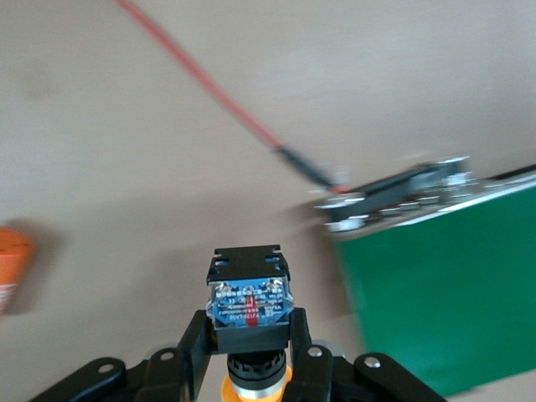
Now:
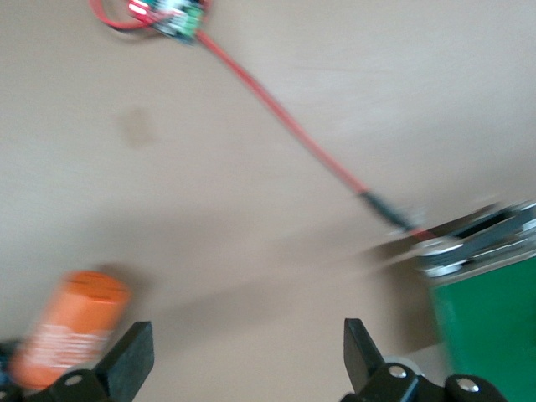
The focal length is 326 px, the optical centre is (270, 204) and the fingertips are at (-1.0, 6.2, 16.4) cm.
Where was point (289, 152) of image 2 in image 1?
[199, 104]
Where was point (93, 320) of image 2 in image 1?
out of view
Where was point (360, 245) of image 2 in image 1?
[283, 203]
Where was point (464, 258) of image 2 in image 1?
[366, 213]
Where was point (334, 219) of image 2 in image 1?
[251, 176]
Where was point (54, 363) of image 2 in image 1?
out of view
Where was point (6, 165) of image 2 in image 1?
out of view
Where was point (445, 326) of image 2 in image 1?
[350, 283]
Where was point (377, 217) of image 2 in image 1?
[296, 173]
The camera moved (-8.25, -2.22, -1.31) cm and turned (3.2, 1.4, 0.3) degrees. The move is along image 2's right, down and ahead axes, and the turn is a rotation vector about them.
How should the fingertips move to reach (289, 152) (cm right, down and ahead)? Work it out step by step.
Match in image 1: (199, 104)
Lens distortion: small
With the camera's turn undone = (199, 104) rotated by (-3.2, -1.4, -0.3) degrees = (191, 123)
Parallax in x = 191 - 289 = -98 px
Pixels from centre = 191 - 270 = -79 px
Depth = (focal length · move right - pixels from centre · move ahead) / parallax = (326 · (-8.25) - (-79) · (-1.31)) / (-98) = (-2689.5 - 103.49) / (-98) = -2792.99 / (-98) = 28.5 cm
Right of the camera = (x - centre x) · depth / focal length = (289 - 270) · 28.5 / 326 = 1.7 cm
Down from the camera = (y - centre y) · depth / focal length = (152 - 204) · 28.5 / 326 = -4.5 cm
Offset = (right, down, depth) - fingertips = (1.7, -4.5, 28.5) - (-1.0, 6.2, 16.4) = (2.7, -10.7, 12.1) cm
Between the fingers? no
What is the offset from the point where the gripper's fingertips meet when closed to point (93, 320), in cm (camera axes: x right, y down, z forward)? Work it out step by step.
Match in image 1: out of view, so can't triangulate
Depth by eye ≈ 24.8 cm
Right of the camera ≈ -13.7 cm
Down from the camera ≈ 9.0 cm
Offset = (right, down, depth) - fingertips = (-13.7, 9.0, 24.8) - (-1.0, 6.2, 16.4) = (-12.7, 2.8, 8.4) cm
Between the fingers? no
